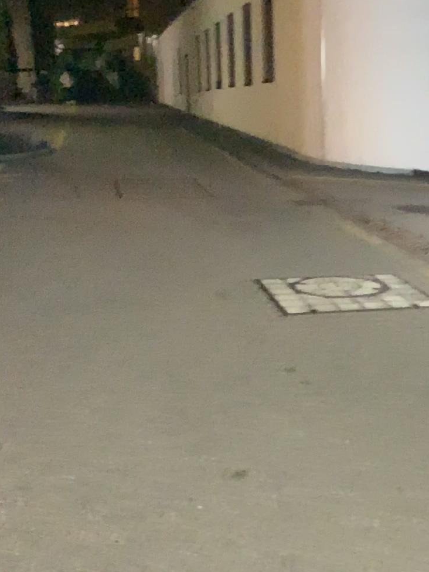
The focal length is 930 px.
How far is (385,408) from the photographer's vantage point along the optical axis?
413 centimetres

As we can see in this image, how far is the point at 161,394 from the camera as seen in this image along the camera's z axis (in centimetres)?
433

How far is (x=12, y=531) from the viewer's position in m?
3.08

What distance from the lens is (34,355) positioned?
484 centimetres

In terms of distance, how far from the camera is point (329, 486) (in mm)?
3371

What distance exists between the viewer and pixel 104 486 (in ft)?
11.2

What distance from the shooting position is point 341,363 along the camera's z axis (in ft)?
15.4

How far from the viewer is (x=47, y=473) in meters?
3.52

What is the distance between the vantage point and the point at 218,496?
131 inches
